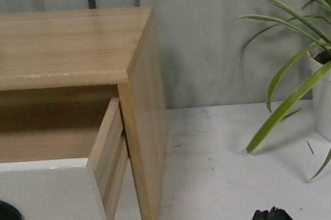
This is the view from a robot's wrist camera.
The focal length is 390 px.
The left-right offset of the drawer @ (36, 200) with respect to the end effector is 13 centimeters to the left.
